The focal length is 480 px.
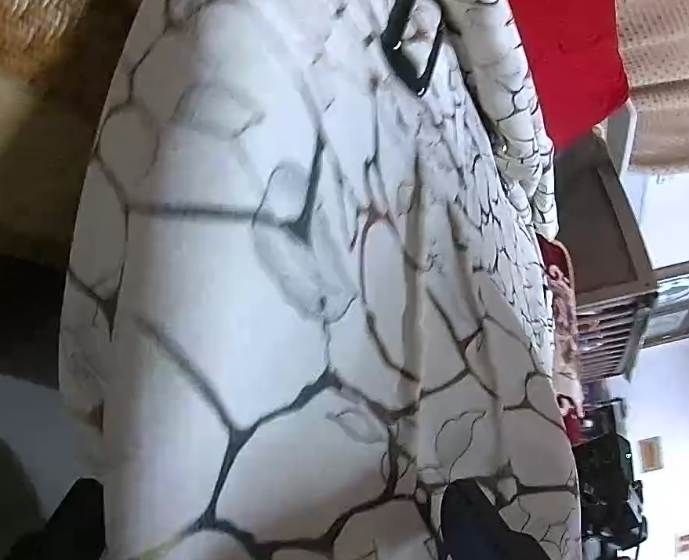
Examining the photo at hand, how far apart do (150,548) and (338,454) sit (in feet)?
0.13

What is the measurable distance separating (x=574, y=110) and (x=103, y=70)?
42.60 inches

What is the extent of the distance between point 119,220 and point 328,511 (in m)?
0.07

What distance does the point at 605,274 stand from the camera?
4.041ft

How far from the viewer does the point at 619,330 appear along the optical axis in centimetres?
137.0

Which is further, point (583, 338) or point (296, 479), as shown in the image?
point (583, 338)

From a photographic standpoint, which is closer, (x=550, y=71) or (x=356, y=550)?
(x=356, y=550)

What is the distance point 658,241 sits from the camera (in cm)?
224.7

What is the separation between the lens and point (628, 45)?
105.7 cm

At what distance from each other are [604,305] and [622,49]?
2.393 feet

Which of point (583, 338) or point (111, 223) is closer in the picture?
point (111, 223)

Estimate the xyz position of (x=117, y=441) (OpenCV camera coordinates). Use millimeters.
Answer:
(-35, 25, 66)

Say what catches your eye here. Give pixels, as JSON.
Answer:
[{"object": "small black buckle", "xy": [412, 39]}]

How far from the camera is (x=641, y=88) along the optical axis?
115.6 cm

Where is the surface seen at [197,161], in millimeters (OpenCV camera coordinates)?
(-24, -21, 77)

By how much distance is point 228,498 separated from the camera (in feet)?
0.23

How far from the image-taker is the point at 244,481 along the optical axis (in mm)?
72

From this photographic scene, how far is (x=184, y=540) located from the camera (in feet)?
0.21
